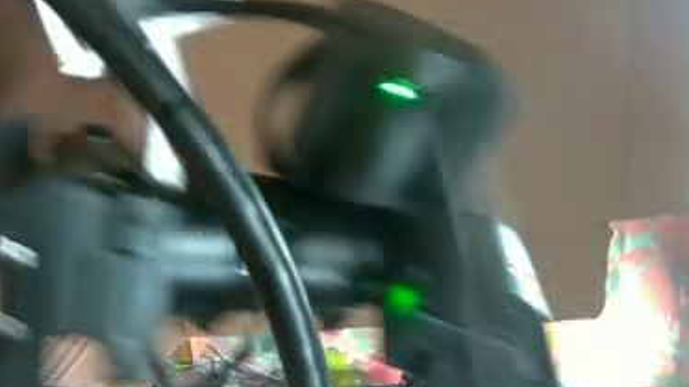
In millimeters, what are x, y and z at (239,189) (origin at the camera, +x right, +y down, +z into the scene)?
(-15, 0, 86)

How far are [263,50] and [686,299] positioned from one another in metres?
2.081

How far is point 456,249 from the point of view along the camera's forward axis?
229 mm

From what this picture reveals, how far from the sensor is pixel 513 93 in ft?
2.610

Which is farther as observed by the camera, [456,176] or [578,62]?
[578,62]

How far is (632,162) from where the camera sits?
0.805 meters

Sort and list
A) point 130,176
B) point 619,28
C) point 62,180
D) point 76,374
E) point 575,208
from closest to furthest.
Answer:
point 62,180 < point 130,176 < point 76,374 < point 619,28 < point 575,208

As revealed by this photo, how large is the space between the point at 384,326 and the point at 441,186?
5.9 centimetres

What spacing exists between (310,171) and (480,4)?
0.616 meters

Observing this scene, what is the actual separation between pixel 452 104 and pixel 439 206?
0.038 metres

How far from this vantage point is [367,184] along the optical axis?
216 millimetres

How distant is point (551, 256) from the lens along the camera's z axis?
85.1 cm

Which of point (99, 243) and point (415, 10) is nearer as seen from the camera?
point (99, 243)

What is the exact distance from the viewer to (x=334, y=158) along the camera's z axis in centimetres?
21.5

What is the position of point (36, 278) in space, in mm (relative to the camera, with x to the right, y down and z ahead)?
(-82, 23, 156)

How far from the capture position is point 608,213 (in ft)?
2.716

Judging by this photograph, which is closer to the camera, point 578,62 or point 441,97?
point 441,97

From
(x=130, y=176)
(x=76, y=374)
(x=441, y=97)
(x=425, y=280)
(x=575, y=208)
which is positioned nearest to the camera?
(x=130, y=176)

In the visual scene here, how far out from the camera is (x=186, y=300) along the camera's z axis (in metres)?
0.204

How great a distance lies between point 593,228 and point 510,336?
0.669m

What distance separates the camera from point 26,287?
0.156 meters

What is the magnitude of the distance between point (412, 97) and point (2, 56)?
0.489 m

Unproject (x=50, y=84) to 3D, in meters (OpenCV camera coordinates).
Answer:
(-0.305, -0.113, 0.622)
